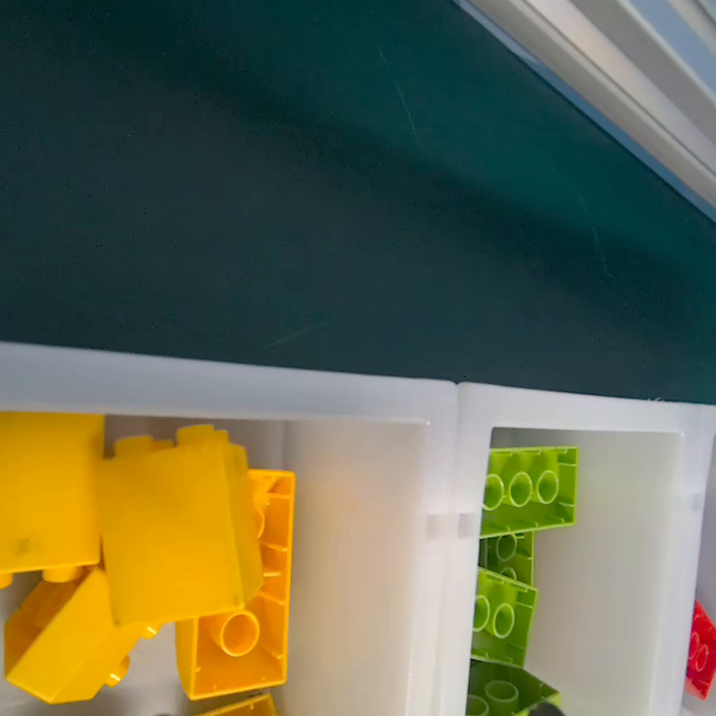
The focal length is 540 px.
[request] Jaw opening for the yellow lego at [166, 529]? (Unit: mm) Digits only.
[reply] 40
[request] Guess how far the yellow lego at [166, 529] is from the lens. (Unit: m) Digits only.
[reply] 0.138
